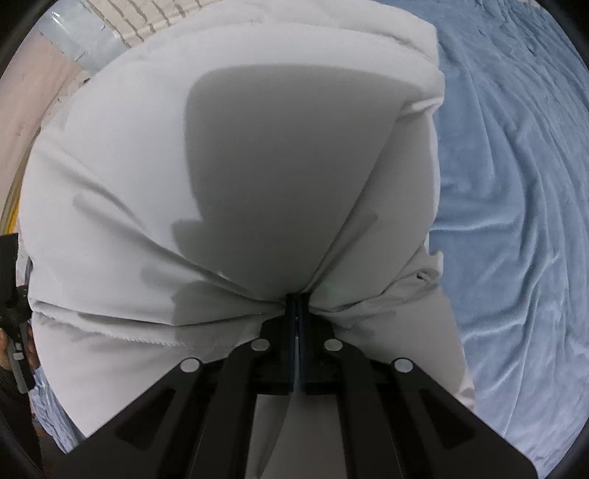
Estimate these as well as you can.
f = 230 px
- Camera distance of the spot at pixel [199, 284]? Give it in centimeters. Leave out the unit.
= 10.9
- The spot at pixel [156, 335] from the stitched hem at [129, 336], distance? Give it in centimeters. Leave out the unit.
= 2.3
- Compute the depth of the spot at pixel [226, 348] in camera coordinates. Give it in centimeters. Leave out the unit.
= 10.5
